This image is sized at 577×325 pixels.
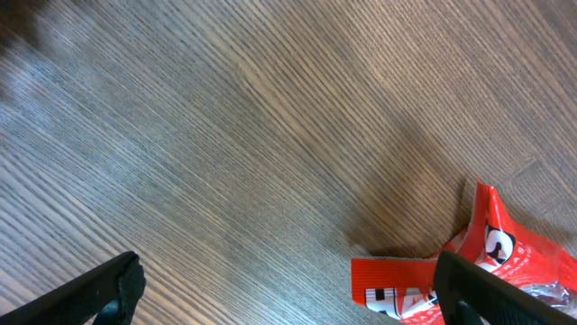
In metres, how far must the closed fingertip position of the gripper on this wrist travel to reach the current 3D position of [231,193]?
0.095

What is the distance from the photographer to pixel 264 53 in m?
0.159

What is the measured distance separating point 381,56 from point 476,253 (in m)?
0.127

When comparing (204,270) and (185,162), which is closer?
(185,162)

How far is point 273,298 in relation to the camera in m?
0.206

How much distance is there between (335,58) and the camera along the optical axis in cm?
16.1

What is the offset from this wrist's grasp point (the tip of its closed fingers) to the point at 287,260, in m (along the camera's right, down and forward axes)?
(-0.001, 0.032, 0.102)

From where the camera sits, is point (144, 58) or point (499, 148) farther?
point (499, 148)

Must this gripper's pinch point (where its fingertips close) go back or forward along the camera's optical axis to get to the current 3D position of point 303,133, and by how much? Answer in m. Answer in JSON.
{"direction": "forward", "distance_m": 0.077}

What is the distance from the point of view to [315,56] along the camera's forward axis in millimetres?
160

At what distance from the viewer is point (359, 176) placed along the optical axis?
18.1 cm

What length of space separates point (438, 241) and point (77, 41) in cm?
24.7

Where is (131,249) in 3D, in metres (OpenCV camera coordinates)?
(-0.104, 0.057, 0.192)

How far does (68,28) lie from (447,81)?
209 mm

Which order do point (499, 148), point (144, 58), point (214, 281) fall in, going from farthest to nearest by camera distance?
point (214, 281)
point (499, 148)
point (144, 58)

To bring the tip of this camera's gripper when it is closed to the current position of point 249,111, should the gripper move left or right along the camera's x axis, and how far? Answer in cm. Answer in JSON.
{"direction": "left", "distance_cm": 2.2}

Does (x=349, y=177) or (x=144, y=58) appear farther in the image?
(x=349, y=177)

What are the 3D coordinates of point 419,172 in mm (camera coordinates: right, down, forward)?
(81, 6, 182)

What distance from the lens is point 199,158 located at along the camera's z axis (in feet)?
0.574

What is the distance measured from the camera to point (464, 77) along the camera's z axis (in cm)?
16.5

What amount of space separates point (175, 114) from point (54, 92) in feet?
0.219

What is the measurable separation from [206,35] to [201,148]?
0.204 feet

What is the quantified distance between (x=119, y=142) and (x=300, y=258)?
13.4 centimetres

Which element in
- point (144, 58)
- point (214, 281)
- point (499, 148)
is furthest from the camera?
point (214, 281)

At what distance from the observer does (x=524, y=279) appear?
172 mm

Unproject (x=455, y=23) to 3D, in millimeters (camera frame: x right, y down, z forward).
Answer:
(90, -76, 157)

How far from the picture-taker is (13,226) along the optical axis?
184 mm
